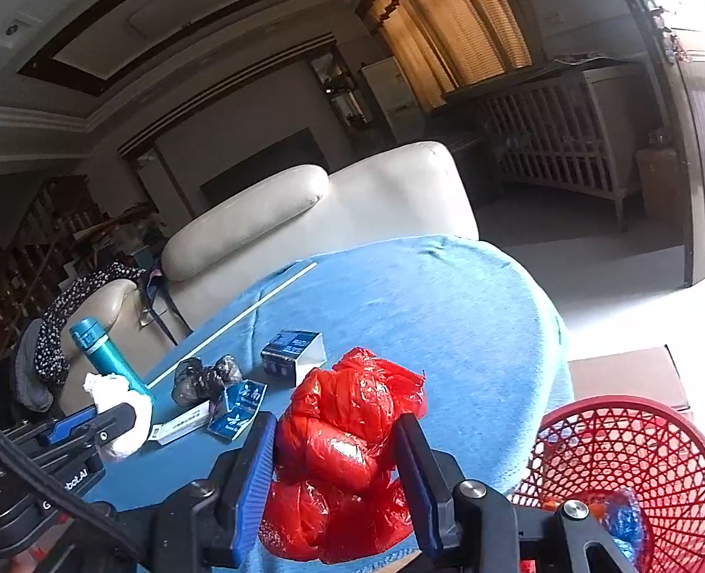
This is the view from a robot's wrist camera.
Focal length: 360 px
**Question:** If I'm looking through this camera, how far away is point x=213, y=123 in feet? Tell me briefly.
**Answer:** Roughly 14.1 feet from the viewpoint.

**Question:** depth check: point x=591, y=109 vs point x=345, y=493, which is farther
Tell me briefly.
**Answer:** Point x=591, y=109 is further.

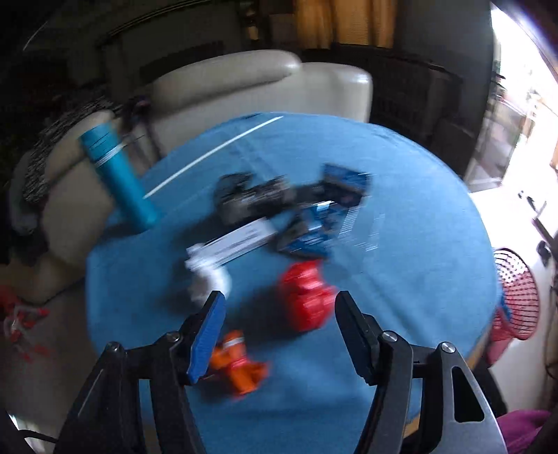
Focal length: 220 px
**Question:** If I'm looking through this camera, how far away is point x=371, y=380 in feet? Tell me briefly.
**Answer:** Roughly 0.2 feet from the viewpoint.

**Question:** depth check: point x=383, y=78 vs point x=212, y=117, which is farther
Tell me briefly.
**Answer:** Point x=383, y=78 is further.

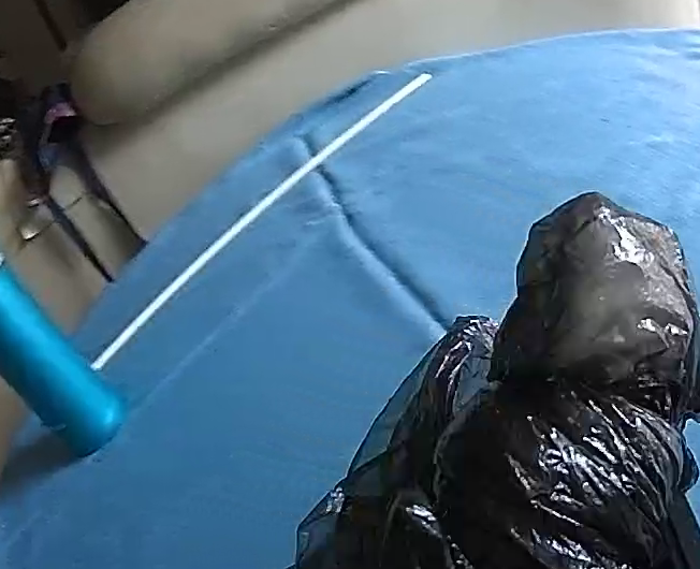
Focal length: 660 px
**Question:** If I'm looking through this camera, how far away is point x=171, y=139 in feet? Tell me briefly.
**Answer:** Roughly 2.7 feet from the viewpoint.

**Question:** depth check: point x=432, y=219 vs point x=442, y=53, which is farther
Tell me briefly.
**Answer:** Point x=442, y=53 is further.

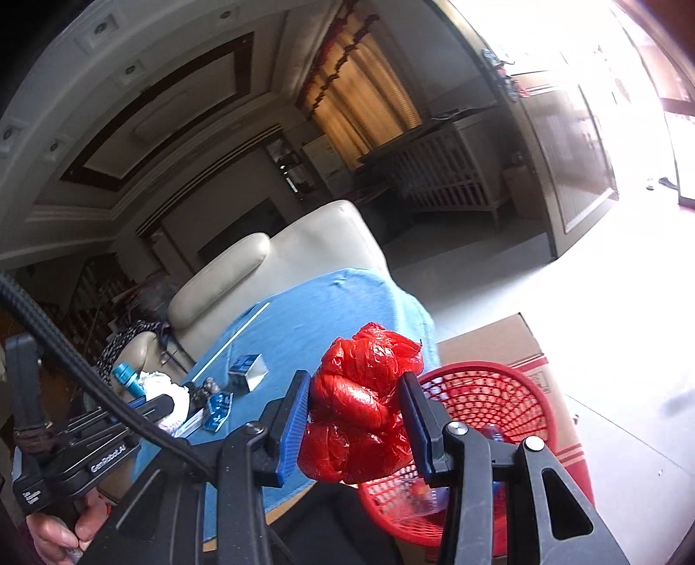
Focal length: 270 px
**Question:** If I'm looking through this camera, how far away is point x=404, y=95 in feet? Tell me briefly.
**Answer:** Roughly 7.0 feet from the viewpoint.

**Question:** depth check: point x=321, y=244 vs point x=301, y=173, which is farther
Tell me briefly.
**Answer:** Point x=301, y=173 is further.

